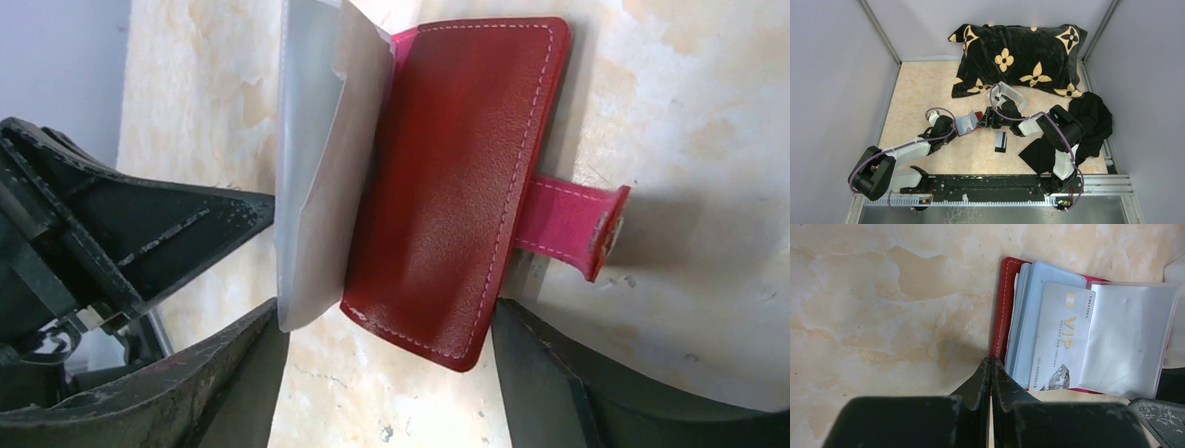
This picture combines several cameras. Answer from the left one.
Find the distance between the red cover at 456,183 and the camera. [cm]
15.0 centimetres from the camera.
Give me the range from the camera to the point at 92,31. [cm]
The camera is 52.8 centimetres from the point at 92,31.
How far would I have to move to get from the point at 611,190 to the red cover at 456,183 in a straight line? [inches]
The distance is about 1.8 inches.
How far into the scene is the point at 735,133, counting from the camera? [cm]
Depth: 10.5 centimetres.
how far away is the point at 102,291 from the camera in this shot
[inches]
The point at 102,291 sits about 8.5 inches away.
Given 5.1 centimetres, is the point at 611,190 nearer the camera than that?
No.
